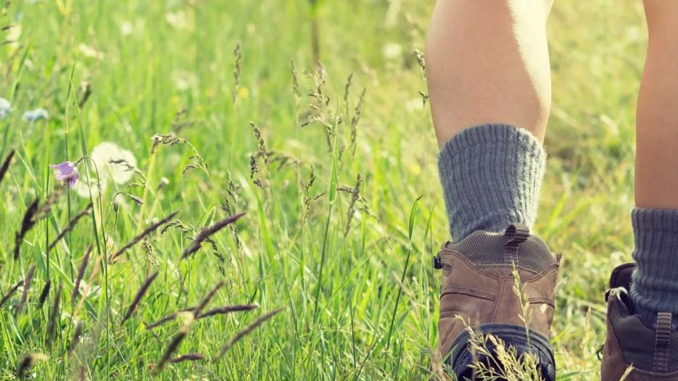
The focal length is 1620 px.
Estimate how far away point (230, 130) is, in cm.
189.5
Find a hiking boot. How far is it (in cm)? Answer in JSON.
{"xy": [496, 332], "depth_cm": 124.9}
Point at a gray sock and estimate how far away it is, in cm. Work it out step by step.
Position in the image: (491, 179)
Edges: (460, 240), (516, 127)
Span in pixels = √((516 − 460)² + (240 − 127)²) = 126 px
True span ≈ 10.0 cm
Distance = focal length × true span ÷ span in pixels = 1620 × 10.0 ÷ 126 = 128.6 cm
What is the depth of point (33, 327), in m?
1.305
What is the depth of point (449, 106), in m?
1.307
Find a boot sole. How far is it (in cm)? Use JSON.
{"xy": [494, 380], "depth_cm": 121.3}
